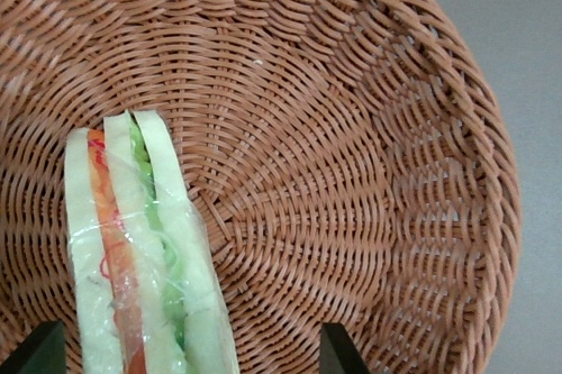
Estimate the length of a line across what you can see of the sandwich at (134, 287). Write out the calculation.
Real span ≈ 5.0 cm
Edge pixels: (75, 294), (217, 278)
Span in the image = √((217 - 75)² + (294 - 278)²) = 143 px
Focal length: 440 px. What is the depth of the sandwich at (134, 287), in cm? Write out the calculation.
Distance from the camera = focal length · real span / span in the image = 440 · 5.0 / 143 = 15.4 cm
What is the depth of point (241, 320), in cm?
23.6
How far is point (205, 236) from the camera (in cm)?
17.3
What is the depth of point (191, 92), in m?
0.225
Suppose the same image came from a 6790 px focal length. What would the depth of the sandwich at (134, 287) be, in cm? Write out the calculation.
Distance from the camera = focal length · real span / span in the image = 6790 · 5.0 / 143 = 237.4 cm
